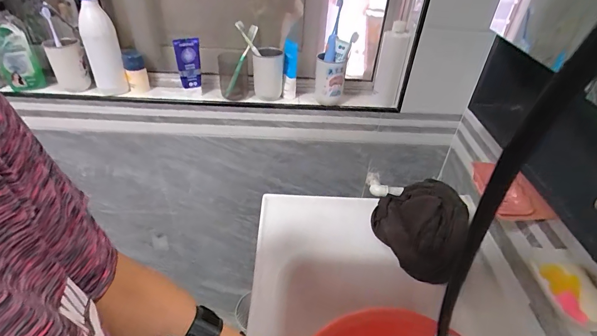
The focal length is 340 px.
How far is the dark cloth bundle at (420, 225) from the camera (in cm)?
75.0
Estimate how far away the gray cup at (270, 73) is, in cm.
91.4
